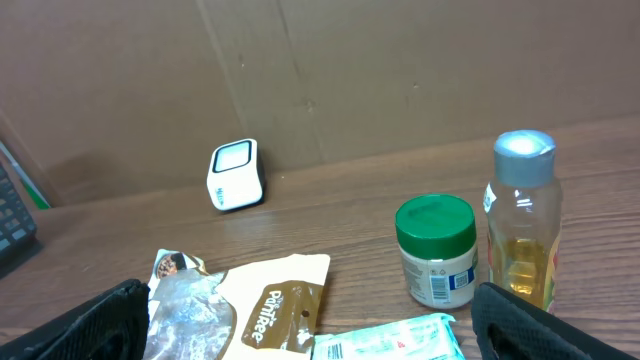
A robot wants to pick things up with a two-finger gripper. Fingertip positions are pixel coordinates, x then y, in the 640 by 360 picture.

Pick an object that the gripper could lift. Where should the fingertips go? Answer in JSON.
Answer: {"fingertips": [[477, 183], [574, 190]]}

